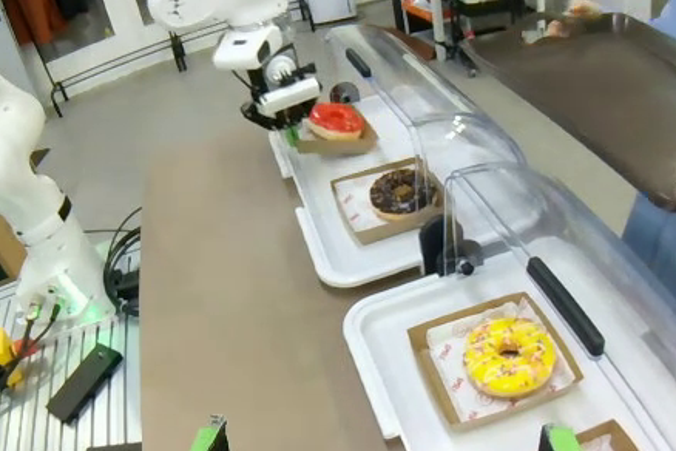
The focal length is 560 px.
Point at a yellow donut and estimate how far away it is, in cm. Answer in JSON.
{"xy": [511, 354], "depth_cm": 55.0}
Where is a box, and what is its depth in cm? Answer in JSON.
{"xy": [419, 334], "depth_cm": 59.4}
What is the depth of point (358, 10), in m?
4.046
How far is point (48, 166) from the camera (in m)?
3.050
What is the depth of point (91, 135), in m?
3.211
